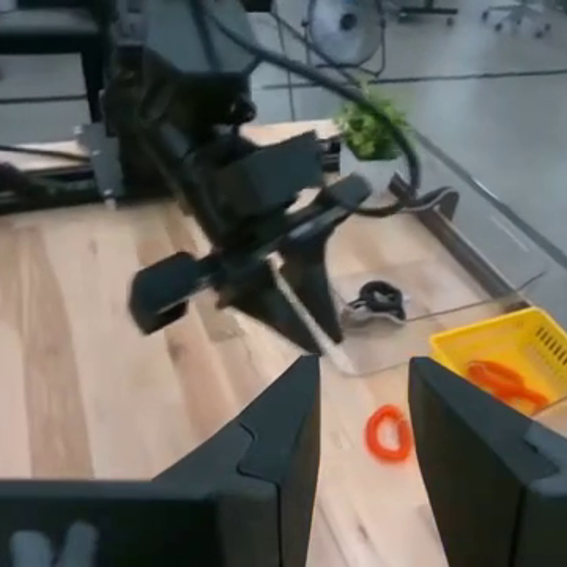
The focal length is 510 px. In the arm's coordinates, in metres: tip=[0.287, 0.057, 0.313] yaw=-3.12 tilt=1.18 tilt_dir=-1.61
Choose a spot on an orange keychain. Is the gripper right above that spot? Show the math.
Orange keychain: pixel (394, 455)
Going straight down, the gripper lands: below the picture
Offset right in the picture ~ 0.109 m
Offset up in the picture ~ 0.167 m
Picture right, in the arm's axes = (cos(yaw), sin(yaw)) = (cos(-3.12), sin(-3.12)) = (-1.000, -0.022)
Picture up, in the arm's axes = (-sin(yaw), cos(yaw)) = (0.022, -1.000)
Move = offset right * picture right + offset up * picture up = 0.109 * (-1.000, -0.022) + 0.167 * (0.022, -1.000) = (-0.105, -0.169) m
Target = tip + move = (0.287, 0.057) + (-0.105, -0.169) = (0.182, -0.112) m
Length of the move = sqrt((-0.105)**2 + (-0.169)**2) = 0.199 m
Lined up (within 0.02 m)? 0.199 >= 0.02, so no
